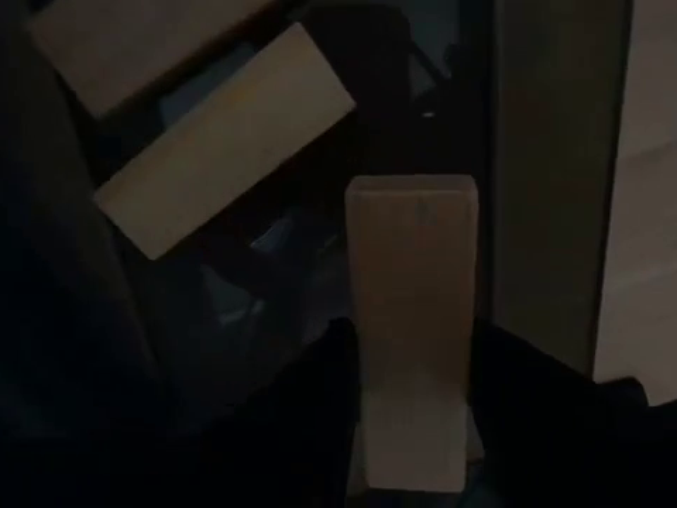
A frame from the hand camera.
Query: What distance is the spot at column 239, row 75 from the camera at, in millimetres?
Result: Depth: 115 millimetres.
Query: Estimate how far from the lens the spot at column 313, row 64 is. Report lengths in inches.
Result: The spot at column 313, row 64 sits about 4.4 inches away.
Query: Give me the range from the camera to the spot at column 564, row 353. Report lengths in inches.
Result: The spot at column 564, row 353 sits about 6.7 inches away.
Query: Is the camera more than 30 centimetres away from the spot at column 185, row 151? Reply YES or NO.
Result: NO
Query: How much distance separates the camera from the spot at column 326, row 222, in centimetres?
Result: The spot at column 326, row 222 sits about 15.2 centimetres away.
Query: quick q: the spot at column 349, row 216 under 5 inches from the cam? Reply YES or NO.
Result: YES
